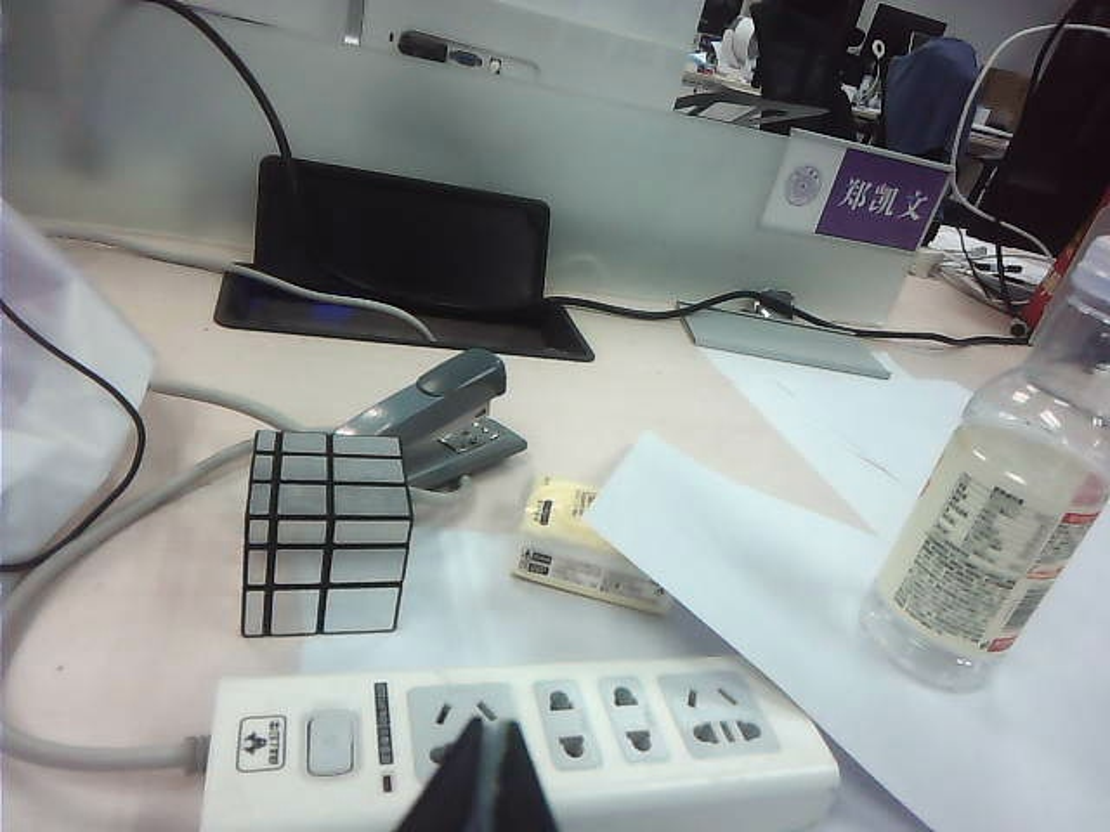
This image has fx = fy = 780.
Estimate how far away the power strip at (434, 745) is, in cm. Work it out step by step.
Real size: about 19.4 cm
Edge pixels: (212, 745), (824, 745)
Size in the image = 824 - 212 = 612 px
Depth = focal length * real size / size in the image = 780 * 19.4 / 612 = 24.7 cm
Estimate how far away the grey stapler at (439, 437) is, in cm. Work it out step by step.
Real size: about 5.4 cm
Edge pixels: (413, 385), (459, 477)
Size in the image = sqrt((459 - 413)^2 + (477 - 385)^2) = 103 px
Depth = focal length * real size / size in the image = 780 * 5.4 / 103 = 40.9 cm
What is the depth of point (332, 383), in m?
0.476
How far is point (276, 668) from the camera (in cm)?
29.0
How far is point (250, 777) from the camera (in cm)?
21.4
